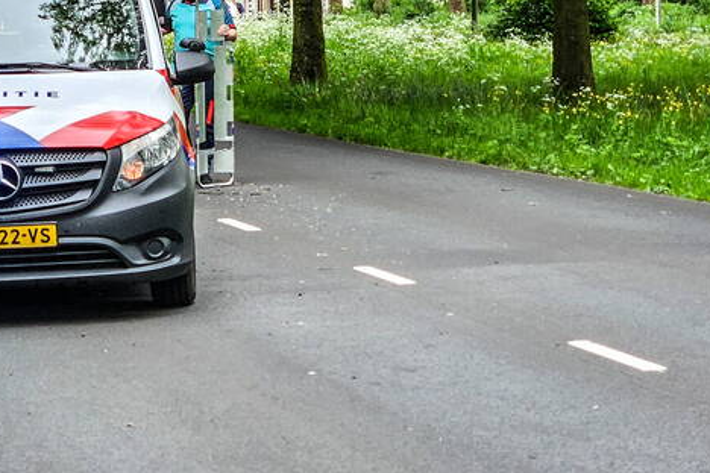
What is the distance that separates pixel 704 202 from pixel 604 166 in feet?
7.31

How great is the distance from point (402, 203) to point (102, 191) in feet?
19.5

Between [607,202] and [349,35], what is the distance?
2617 cm

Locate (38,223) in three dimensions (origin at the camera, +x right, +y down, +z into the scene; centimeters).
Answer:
(-162, -6, 1009)

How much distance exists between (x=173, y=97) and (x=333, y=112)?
14.0 metres

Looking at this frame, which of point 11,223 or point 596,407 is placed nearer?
point 596,407

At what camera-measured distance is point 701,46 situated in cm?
3685

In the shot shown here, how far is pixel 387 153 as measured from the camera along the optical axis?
68.2ft

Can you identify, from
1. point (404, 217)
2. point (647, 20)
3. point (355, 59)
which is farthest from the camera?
point (647, 20)

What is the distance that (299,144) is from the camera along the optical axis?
21992mm

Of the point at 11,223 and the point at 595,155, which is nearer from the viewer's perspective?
the point at 11,223

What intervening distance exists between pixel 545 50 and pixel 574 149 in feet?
49.0

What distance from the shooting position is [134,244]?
10270 mm

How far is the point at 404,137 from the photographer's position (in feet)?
72.0

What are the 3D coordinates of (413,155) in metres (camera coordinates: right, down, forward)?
(0.61, -0.85, 20.72)

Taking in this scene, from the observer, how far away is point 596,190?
1719cm

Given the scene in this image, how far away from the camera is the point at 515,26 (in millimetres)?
38616

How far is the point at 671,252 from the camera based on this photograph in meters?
13.1

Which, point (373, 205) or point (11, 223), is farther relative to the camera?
point (373, 205)

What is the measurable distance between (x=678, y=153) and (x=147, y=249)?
9.25m

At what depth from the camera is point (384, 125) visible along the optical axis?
2313 cm

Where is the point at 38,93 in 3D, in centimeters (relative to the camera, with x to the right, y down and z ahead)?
(-169, -77, 1051)

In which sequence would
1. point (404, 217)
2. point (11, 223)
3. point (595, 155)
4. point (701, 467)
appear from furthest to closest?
point (595, 155), point (404, 217), point (11, 223), point (701, 467)
